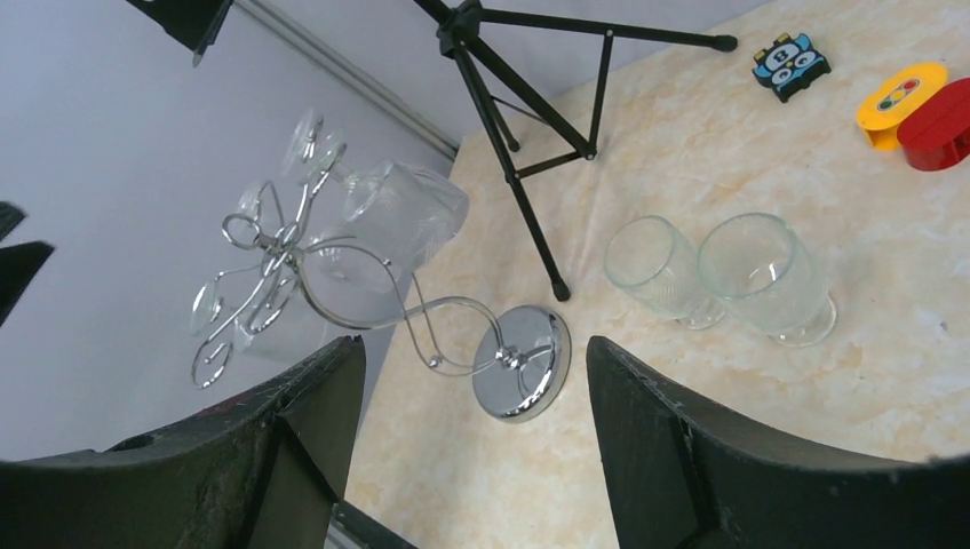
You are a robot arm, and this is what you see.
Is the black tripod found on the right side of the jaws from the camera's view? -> no
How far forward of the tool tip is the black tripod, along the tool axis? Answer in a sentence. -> Along where the gripper points, the separation between its tips and the black tripod is 43.2 cm.
